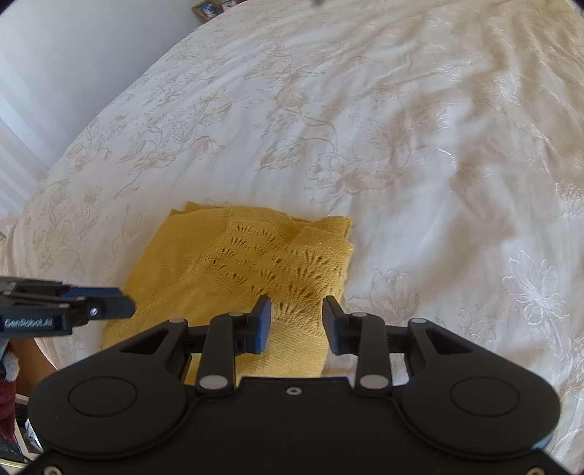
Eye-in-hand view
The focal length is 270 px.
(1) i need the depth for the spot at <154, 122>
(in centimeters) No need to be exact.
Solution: Close to 47 centimeters.
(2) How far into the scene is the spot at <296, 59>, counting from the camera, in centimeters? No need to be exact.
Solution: The spot at <296, 59> sits about 42 centimeters away.
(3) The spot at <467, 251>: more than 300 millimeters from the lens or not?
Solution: No
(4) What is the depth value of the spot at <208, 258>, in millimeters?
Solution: It's roughly 232 millimeters from the lens.
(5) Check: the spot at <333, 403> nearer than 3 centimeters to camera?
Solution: No
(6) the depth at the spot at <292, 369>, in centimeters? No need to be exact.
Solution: It's about 16 centimeters away.
